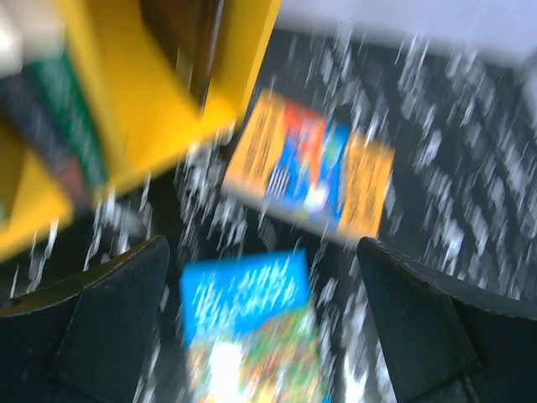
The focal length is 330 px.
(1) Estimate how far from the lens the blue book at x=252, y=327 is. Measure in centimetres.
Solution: 32.6
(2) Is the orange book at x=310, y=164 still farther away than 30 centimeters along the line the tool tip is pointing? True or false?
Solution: false
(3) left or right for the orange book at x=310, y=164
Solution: right
